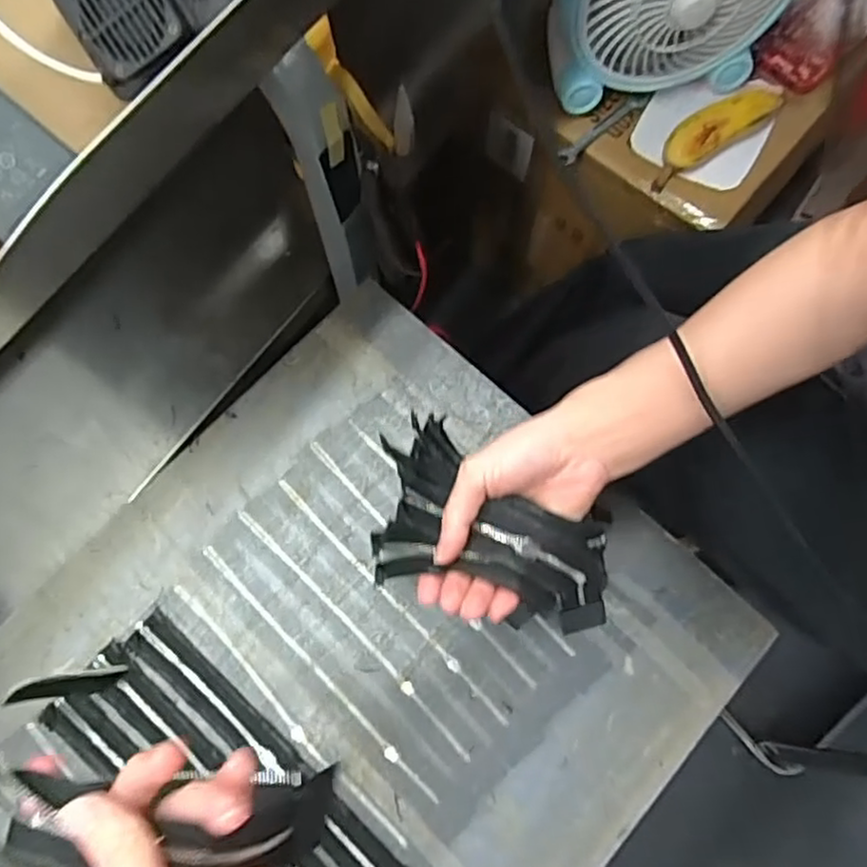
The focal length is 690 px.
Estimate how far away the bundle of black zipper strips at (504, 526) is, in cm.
43.0
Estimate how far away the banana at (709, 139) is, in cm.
68.4
